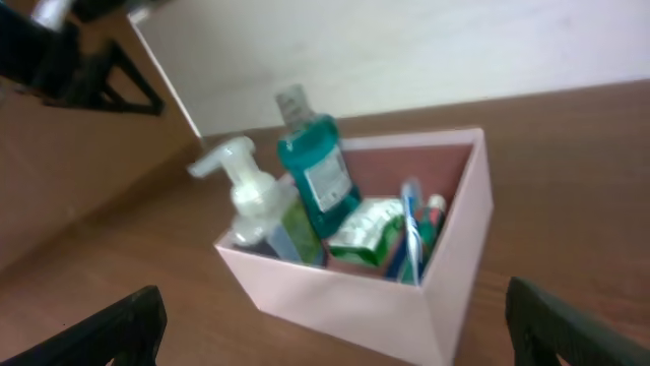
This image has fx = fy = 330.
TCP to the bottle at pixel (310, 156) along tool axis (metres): 0.26
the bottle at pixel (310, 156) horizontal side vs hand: left
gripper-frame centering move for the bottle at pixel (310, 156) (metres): 0.01 left; 0.05 down
